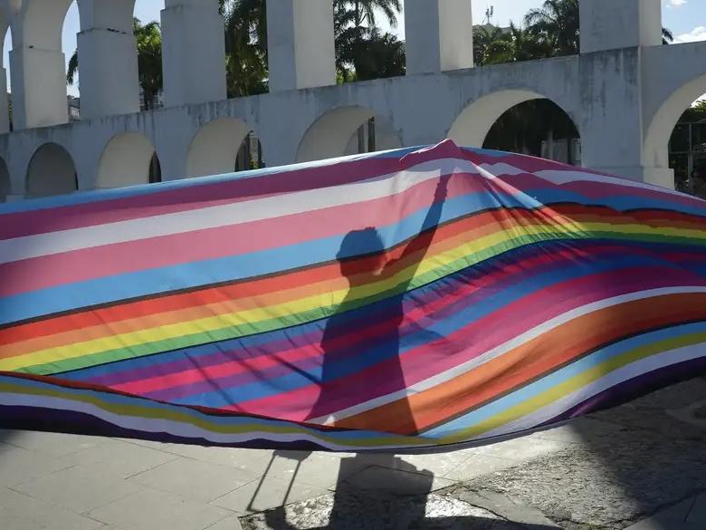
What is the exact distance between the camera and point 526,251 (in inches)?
165

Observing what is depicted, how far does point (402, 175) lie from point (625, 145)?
31.0 ft

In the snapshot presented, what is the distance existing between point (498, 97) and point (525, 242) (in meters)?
11.0

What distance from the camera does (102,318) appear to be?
344 centimetres

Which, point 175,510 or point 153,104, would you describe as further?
point 153,104

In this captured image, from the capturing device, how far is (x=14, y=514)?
394 cm

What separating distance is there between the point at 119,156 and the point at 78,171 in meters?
1.10

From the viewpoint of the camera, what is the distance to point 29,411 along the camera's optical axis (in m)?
2.84

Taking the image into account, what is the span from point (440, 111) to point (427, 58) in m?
1.01

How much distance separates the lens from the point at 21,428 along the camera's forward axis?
9.34ft

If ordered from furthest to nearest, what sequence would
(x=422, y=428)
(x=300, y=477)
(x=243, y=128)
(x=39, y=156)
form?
(x=39, y=156), (x=243, y=128), (x=300, y=477), (x=422, y=428)

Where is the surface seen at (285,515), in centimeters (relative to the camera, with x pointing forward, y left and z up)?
(375, 29, -108)

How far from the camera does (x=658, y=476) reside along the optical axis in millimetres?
4018

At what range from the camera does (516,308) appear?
12.8ft

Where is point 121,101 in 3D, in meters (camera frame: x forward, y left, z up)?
(21.85, 5.82, 4.10)

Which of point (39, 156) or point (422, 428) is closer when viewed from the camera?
point (422, 428)

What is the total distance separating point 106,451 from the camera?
4.84m

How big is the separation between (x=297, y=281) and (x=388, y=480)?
3.55 ft

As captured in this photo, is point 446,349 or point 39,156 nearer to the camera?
point 446,349

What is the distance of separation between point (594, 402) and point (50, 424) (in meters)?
2.18

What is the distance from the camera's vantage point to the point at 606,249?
14.4 feet

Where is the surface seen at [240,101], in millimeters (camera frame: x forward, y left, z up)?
(17998, 2342, 3410)

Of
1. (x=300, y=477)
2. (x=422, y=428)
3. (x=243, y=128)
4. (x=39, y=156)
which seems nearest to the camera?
(x=422, y=428)
